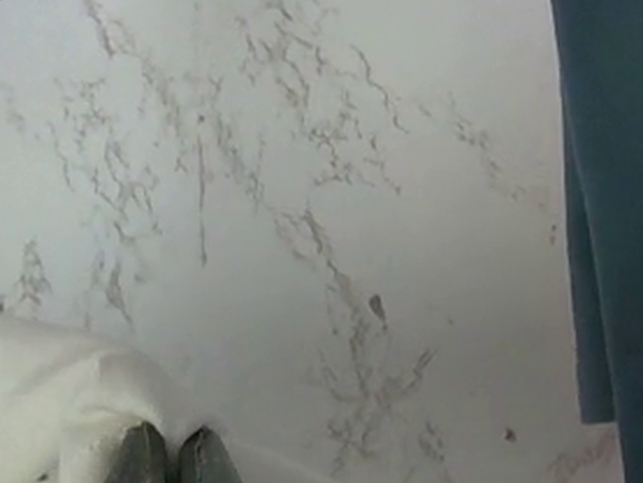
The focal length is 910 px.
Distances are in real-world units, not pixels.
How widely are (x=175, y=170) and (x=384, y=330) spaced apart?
185 millimetres

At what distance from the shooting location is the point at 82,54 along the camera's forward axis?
652mm

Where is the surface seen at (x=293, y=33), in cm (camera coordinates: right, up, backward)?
(-1.8, 12.3, -55.6)

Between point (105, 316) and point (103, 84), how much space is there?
0.169 metres

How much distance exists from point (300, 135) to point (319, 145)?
0.015 m

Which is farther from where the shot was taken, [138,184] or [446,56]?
[138,184]

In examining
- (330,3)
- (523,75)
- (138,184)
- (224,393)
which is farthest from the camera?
(138,184)

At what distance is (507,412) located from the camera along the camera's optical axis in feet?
1.406

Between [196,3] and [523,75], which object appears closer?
[523,75]

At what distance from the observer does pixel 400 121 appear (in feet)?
1.644

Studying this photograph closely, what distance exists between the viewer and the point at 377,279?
18.98 inches

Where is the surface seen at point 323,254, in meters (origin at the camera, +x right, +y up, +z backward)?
(0.000, -0.008, -0.502)

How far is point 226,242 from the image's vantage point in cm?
53.9

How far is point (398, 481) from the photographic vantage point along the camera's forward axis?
1.461 ft

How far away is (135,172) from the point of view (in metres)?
0.593

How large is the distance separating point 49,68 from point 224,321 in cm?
27.0

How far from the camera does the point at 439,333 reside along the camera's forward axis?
1.496 ft

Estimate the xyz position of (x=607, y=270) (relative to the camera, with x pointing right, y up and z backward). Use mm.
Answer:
(86, -10, -293)

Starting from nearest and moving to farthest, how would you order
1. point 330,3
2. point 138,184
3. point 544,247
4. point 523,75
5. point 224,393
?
point 544,247
point 523,75
point 224,393
point 330,3
point 138,184

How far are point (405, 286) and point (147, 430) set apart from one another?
0.340 meters

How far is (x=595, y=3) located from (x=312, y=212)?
223 millimetres

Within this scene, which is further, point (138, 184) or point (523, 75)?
point (138, 184)

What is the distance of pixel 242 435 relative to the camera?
498 mm
